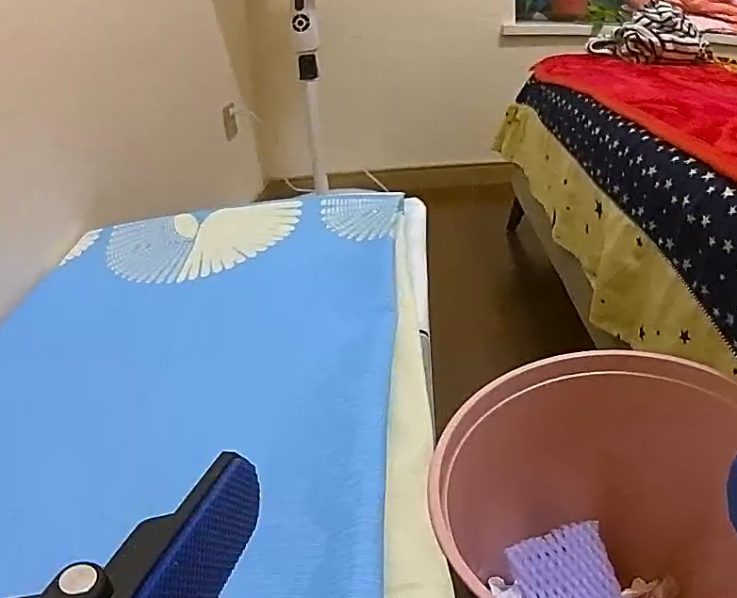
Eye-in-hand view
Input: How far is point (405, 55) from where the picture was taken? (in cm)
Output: 157cm
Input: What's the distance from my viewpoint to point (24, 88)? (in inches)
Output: 24in
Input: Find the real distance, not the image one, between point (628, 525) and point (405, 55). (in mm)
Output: 1452mm
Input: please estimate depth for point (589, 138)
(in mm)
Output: 713mm
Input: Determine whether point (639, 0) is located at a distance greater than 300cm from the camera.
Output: no
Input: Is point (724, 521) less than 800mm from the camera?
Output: yes
